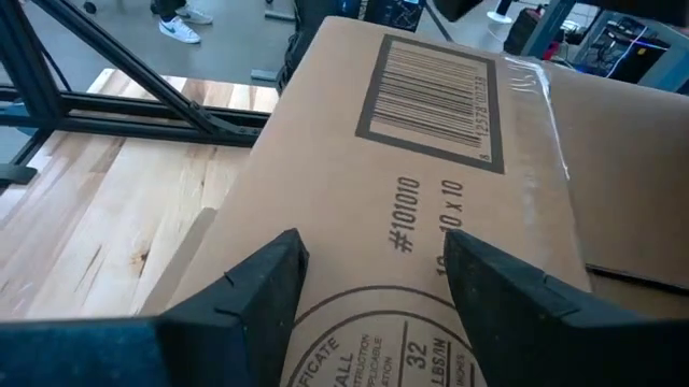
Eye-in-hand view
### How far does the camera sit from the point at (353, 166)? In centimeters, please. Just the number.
14.5

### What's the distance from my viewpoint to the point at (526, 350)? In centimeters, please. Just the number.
6.9

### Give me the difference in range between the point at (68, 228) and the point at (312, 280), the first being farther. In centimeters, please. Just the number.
27.3

